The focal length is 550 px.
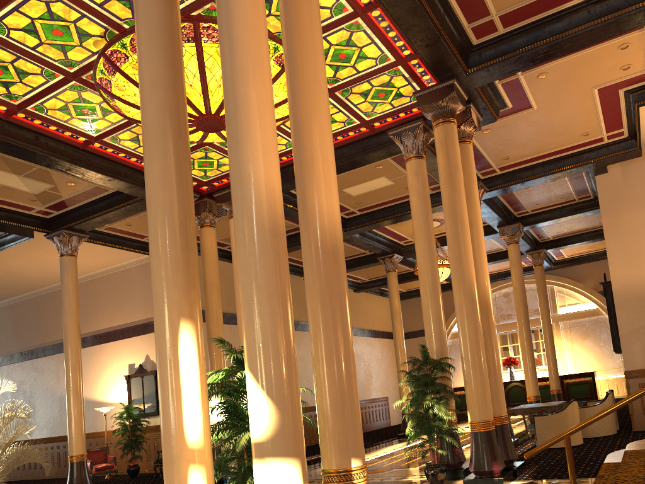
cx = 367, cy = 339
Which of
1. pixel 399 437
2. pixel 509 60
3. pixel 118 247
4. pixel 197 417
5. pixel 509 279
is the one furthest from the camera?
pixel 509 279

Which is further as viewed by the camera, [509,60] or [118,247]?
[118,247]

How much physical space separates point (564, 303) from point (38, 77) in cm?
2081

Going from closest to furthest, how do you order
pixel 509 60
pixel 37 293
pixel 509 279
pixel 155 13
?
pixel 155 13 → pixel 509 60 → pixel 37 293 → pixel 509 279

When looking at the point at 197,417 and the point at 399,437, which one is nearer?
the point at 197,417

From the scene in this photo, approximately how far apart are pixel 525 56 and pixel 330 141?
4607 mm

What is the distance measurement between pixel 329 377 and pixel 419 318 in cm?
2263

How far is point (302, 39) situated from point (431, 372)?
16.7 feet

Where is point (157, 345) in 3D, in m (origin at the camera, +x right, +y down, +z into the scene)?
(-1.52, 0.04, 4.00)

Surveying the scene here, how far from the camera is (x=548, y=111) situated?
997cm

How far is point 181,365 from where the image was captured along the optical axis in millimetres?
3939

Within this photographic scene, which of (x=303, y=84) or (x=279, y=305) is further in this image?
(x=303, y=84)

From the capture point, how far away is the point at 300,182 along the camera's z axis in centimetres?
449

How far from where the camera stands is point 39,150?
874cm

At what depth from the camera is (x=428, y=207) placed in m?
9.21

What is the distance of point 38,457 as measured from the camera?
7.38m

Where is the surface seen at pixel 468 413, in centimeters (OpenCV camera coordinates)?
(149, 105, 784)

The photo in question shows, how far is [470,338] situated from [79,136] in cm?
712

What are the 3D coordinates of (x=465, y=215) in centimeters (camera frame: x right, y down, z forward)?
(145, -183, 806)

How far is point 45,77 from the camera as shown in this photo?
7.34 metres

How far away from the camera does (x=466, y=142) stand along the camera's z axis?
889 centimetres

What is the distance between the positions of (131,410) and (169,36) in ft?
41.9

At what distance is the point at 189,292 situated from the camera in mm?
4053
